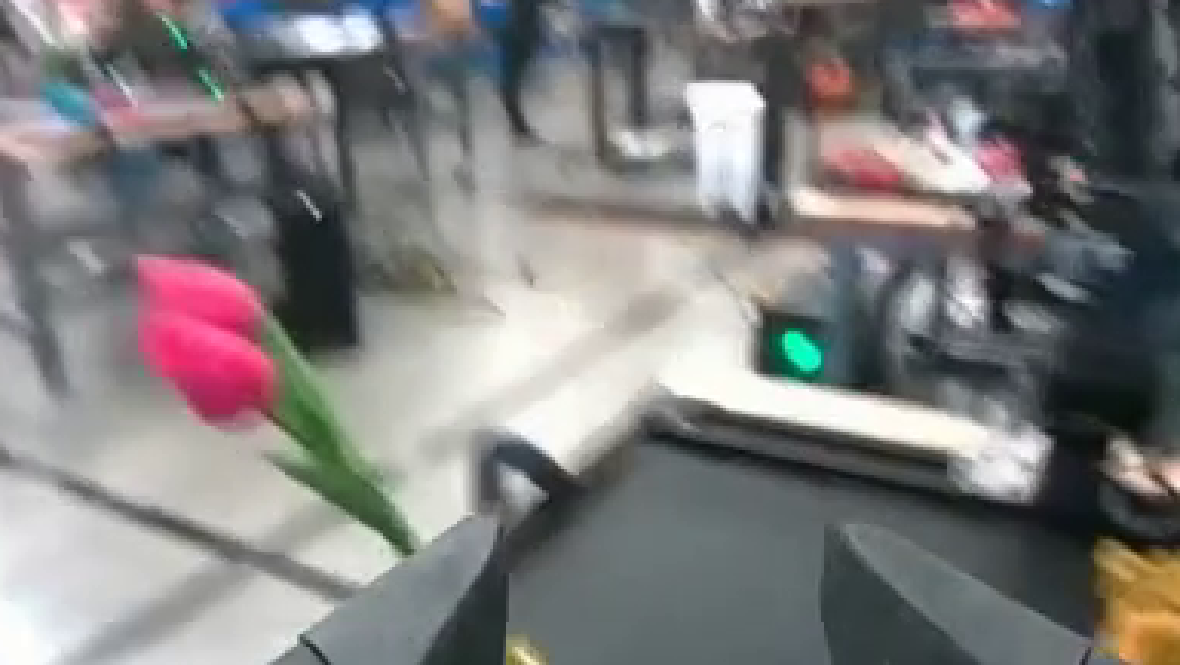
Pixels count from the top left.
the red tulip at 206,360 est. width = 2.8 centimeters
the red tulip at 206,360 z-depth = 36.1 centimeters
